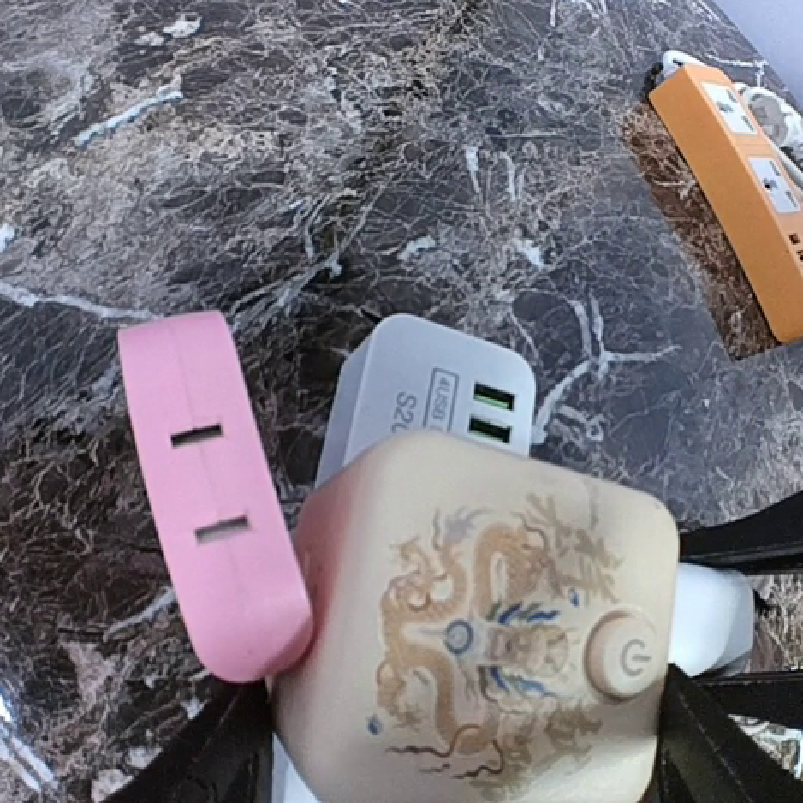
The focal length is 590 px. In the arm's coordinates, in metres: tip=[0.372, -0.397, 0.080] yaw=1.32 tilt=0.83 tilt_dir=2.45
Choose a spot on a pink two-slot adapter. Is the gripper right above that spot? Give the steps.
Pink two-slot adapter: at (238, 581)
Going straight down, the gripper lands at: (460, 705)
Offset right in the picture ≈ -0.040 m
Offset up in the picture ≈ 0.022 m
Picture right, in the arm's axes = (cos(yaw), sin(yaw)) = (cos(1.32), sin(1.32)) = (0.248, 0.969)
Picture up, in the arm's axes = (-sin(yaw), cos(yaw)) = (-0.969, 0.248)
Move = offset right × picture right + offset up × picture up = -0.040 × (0.248, 0.969) + 0.022 × (-0.969, 0.248) = (-0.031, -0.033) m
New position = tip + move = (0.372, -0.397) + (-0.031, -0.033) = (0.341, -0.430) m
Distance to move = √((-0.031)² + (-0.033)²) = 0.045 m
Lined up (within 0.02 m)? 0.045 ≥ 0.02, so no
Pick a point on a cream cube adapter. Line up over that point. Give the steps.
Cream cube adapter: at (485, 665)
Going straight down, the gripper lands at: (460, 705)
Offset right in the picture ≈ -0.008 m, ignoring height (the point only appears right of the landing spot because of the viewpoint)
Offset up in the picture ≈ 0.011 m
Picture right, in the arm's axes = (cos(yaw), sin(yaw)) = (cos(1.32), sin(1.32)) = (0.248, 0.969)
Picture up, in the arm's axes = (-sin(yaw), cos(yaw)) = (-0.969, 0.248)
Move = offset right × picture right + offset up × picture up = -0.008 × (0.248, 0.969) + 0.011 × (-0.969, 0.248) = (-0.013, -0.005) m
New position = tip + move = (0.372, -0.397) + (-0.013, -0.005) = (0.359, -0.402) m
Distance to move = √((-0.013)² + (-0.005)²) = 0.014 m
Lined up before the move (within 0.02 m)? 0.014 < 0.02, so yes
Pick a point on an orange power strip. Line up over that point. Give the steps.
Orange power strip: at (725, 144)
Going straight down, the gripper lands at: (460, 705)
Offset right in the picture ≈ 0.173 m
Offset up in the picture ≈ 0.224 m
Picture right, in the arm's axes = (cos(yaw), sin(yaw)) = (cos(1.32), sin(1.32)) = (0.248, 0.969)
Picture up, in the arm's axes = (-sin(yaw), cos(yaw)) = (-0.969, 0.248)
Move = offset right × picture right + offset up × picture up = 0.173 × (0.248, 0.969) + 0.224 × (-0.969, 0.248) = (-0.174, 0.223) m
New position = tip + move = (0.372, -0.397) + (-0.174, 0.223) = (0.198, -0.174) m
Distance to move = √((-0.174)² + 0.223²) = 0.283 m
Lined up before the move (within 0.02 m)? 0.283 ≥ 0.02, so no
